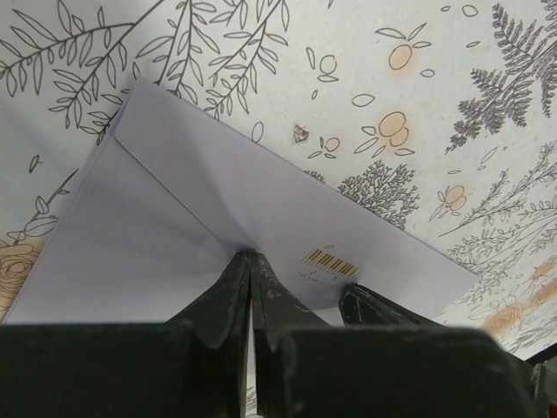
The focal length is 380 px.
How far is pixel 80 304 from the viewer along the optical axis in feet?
0.440

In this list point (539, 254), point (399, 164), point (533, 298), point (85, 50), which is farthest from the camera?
point (533, 298)

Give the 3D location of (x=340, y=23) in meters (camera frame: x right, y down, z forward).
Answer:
(0.018, -0.055, 0.112)

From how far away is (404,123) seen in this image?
0.143m

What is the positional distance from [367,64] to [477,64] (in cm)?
4.7

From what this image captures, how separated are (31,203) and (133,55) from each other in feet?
0.176

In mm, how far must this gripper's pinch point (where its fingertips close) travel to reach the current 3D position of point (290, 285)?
31

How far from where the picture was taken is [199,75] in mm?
105

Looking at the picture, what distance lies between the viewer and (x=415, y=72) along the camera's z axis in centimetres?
13.2

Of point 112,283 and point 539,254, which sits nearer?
point 112,283

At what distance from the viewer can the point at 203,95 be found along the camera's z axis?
10.8 cm

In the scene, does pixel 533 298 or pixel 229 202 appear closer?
pixel 229 202

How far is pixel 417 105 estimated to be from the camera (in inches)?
5.53

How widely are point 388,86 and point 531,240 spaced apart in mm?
162

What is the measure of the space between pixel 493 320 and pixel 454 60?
0.217m

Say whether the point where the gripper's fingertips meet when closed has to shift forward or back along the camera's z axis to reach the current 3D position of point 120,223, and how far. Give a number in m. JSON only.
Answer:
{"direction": "back", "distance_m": 0.027}

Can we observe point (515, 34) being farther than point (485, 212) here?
No

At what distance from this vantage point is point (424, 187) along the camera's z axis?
0.167 metres

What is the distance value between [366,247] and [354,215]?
0.023 metres

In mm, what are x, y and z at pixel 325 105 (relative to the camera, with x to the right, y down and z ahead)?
(16, -34, 126)

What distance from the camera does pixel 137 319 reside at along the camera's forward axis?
0.487ft

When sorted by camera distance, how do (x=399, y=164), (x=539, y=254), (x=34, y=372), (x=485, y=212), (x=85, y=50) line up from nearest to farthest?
1. (x=34, y=372)
2. (x=85, y=50)
3. (x=399, y=164)
4. (x=485, y=212)
5. (x=539, y=254)

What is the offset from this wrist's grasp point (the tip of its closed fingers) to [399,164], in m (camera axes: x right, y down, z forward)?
(0.060, -0.038, 0.005)

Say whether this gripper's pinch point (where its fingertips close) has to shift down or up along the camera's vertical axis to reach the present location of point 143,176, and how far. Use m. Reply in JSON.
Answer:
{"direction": "up", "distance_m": 0.031}

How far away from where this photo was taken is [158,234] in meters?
0.130

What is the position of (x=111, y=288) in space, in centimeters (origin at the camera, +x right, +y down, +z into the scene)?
(-6.2, 3.0, 13.5)

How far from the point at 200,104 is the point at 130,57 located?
0.075ft
